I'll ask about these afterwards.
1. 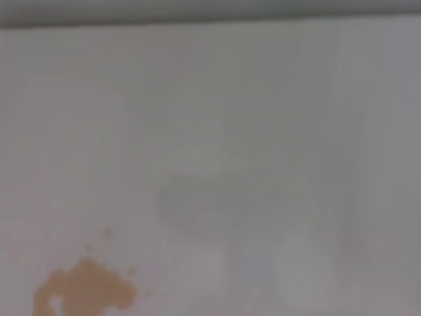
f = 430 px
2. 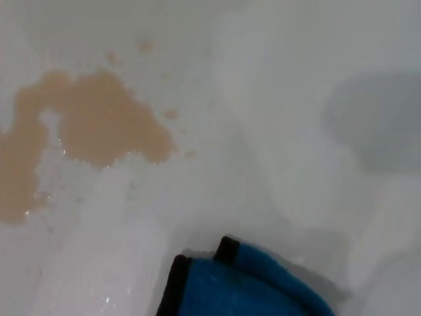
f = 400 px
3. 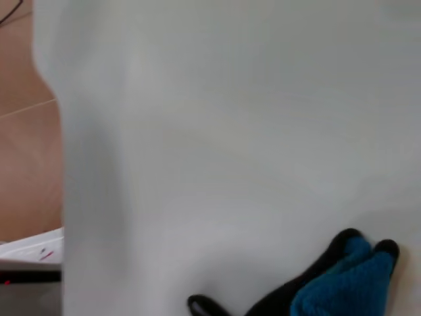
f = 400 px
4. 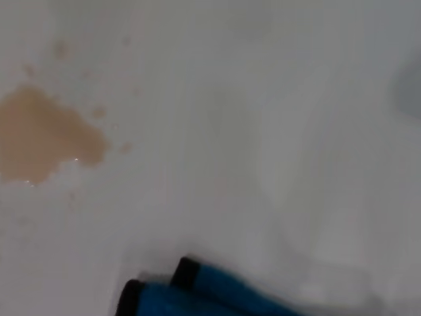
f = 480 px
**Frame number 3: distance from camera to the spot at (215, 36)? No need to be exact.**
316mm.

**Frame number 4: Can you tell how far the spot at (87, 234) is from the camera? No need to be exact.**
238mm.

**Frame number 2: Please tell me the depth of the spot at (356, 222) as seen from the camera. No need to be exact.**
214mm.

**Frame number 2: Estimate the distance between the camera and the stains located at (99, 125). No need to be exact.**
217mm.

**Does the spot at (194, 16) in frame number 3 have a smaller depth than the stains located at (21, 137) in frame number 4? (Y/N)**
N.

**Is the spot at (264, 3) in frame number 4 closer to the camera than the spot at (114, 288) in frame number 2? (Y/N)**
N.

